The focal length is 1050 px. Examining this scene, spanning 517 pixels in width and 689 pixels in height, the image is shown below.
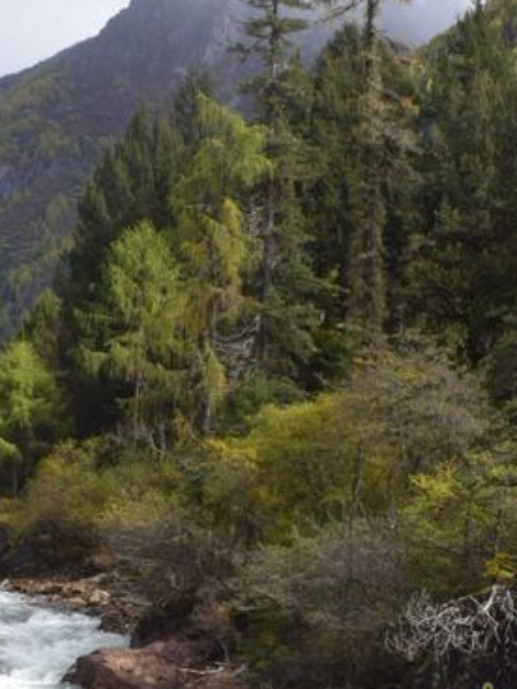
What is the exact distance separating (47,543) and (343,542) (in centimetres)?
2358

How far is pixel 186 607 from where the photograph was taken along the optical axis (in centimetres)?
2504

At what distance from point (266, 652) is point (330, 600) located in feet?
8.67

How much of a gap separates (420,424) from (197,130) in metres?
39.3

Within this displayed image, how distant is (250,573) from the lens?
20.7 metres

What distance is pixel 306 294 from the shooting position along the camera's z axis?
135 ft

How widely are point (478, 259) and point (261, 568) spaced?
59.5 ft

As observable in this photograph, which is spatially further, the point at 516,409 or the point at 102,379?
the point at 102,379

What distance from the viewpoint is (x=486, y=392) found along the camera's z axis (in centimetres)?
2512

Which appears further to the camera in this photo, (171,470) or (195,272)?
(195,272)

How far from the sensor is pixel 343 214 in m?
44.3

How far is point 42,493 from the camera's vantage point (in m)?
40.8

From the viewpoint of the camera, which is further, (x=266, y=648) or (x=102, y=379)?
(x=102, y=379)

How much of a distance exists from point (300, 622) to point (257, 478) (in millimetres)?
6268

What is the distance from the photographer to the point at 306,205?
45.9 meters

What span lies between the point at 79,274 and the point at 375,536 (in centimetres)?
3792

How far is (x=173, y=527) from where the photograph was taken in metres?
25.5

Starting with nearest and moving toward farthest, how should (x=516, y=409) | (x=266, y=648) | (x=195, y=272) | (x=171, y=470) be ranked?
(x=516, y=409)
(x=266, y=648)
(x=171, y=470)
(x=195, y=272)

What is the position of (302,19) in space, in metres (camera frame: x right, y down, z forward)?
(1.59, -10.70, 36.97)

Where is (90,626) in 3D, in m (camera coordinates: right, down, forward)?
(-4.50, 7.56, 28.11)

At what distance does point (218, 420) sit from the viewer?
35.3 metres

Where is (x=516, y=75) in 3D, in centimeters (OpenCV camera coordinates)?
(1339, -1380, 5549)

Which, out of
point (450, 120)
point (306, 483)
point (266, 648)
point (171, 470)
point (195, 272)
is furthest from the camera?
point (450, 120)
